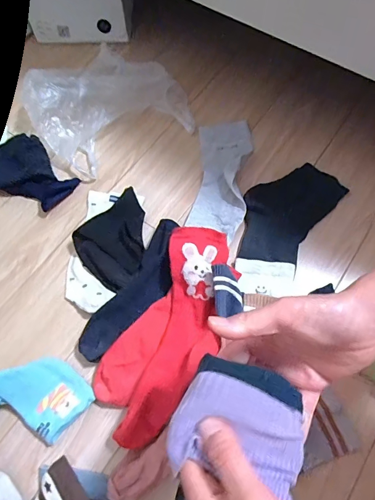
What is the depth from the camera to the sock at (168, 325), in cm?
46.1
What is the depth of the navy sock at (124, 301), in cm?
49.0
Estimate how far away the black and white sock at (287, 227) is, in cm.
54.2
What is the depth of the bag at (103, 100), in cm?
59.7
